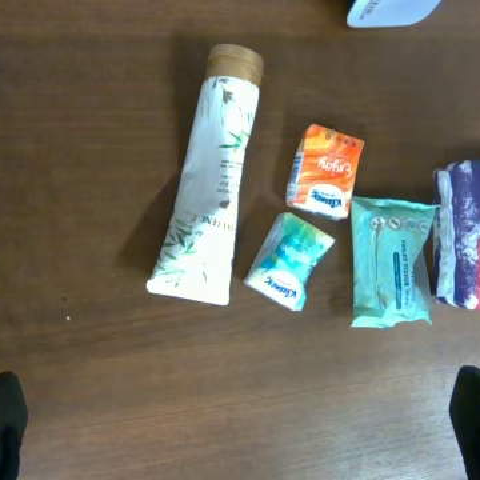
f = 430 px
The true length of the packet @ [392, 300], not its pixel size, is 11.6cm.
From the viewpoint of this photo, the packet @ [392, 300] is 38.0cm away.
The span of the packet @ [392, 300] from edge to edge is 6.3cm.
